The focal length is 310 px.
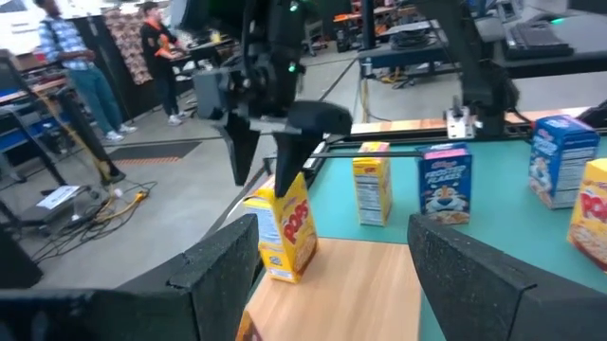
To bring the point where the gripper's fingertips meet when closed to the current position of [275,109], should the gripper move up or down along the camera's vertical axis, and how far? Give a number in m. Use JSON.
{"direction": "up", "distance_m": 0.084}

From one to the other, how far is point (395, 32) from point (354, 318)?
1.06 m

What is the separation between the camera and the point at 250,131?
1.211 feet

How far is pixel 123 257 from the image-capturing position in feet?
6.68

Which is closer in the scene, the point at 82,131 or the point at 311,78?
the point at 82,131

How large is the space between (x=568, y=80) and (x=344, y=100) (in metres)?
2.13

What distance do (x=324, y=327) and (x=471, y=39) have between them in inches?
19.77

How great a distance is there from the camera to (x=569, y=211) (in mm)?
444

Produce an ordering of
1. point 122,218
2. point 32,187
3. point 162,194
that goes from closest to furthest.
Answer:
1. point 122,218
2. point 162,194
3. point 32,187

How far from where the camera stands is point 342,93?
3.98m

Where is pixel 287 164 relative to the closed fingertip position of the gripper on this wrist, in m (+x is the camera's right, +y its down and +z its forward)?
(-0.029, -0.028, 0.201)

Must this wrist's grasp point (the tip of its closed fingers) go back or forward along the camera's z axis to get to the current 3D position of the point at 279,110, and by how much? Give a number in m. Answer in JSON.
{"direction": "forward", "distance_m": 0.203}

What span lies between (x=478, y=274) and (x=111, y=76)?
5.93 meters

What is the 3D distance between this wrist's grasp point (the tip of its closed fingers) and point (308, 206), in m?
0.29

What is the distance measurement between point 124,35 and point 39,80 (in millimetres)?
2076

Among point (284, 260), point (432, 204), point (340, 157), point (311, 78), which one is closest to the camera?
point (284, 260)

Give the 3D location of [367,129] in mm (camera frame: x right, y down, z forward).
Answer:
(166, -119, 833)

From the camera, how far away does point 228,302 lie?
7.7 centimetres

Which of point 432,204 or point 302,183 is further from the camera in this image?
point 432,204

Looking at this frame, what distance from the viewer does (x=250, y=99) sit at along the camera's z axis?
11.62 inches

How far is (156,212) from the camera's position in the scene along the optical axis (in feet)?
8.11

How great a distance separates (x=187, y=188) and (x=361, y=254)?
257.2 cm

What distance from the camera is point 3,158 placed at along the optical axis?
3.40m

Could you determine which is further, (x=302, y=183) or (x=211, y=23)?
(x=302, y=183)

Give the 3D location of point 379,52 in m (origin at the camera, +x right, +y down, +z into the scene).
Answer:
(0.259, -0.426, 1.077)

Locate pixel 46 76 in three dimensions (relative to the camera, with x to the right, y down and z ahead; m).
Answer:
(-2.911, -1.091, 3.409)

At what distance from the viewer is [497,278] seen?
6.4 centimetres
